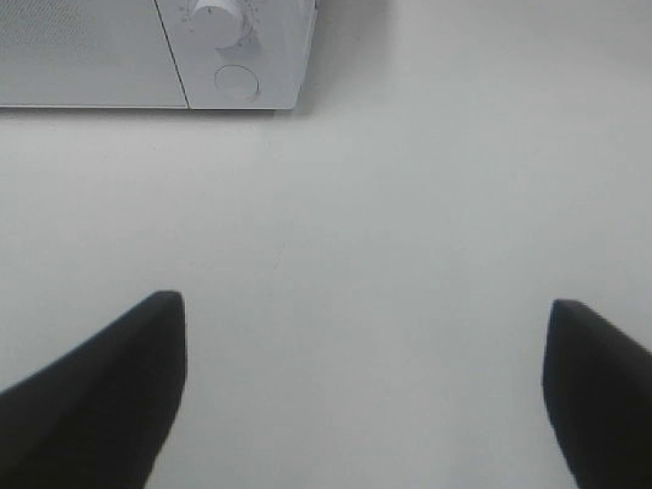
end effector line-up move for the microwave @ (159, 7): left 0.152 m and up 0.034 m
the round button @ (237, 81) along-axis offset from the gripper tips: 0.402 m
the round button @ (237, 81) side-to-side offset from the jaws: left 0.106 m
